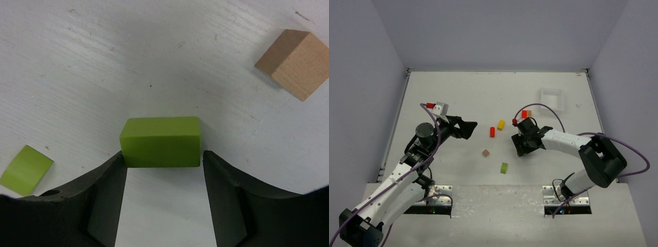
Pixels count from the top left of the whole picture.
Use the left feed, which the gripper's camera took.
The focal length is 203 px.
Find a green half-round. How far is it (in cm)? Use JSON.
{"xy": [25, 169], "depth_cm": 16.1}
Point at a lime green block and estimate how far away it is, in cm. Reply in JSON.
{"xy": [160, 142], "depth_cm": 12.7}
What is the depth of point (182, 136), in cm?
12.4
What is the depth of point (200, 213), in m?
0.184
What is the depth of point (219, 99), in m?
0.134
